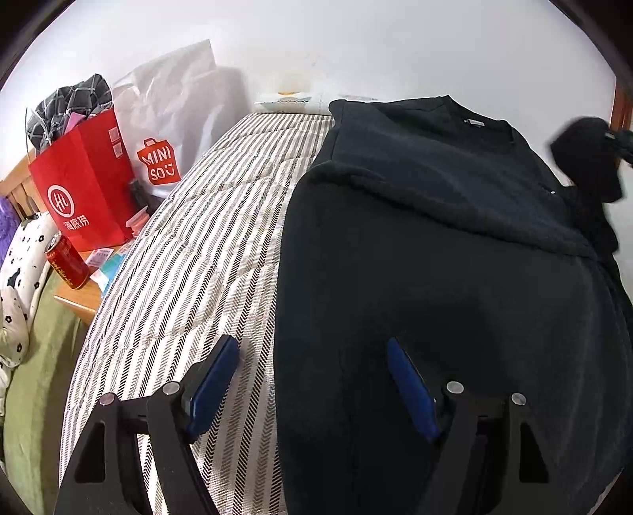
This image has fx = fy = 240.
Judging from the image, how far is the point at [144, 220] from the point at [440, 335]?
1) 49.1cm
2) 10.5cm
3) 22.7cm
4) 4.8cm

1

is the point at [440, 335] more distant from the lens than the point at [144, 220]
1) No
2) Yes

1

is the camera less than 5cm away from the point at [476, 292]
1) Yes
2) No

2

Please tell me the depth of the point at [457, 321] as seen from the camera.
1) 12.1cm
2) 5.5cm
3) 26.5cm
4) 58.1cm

1

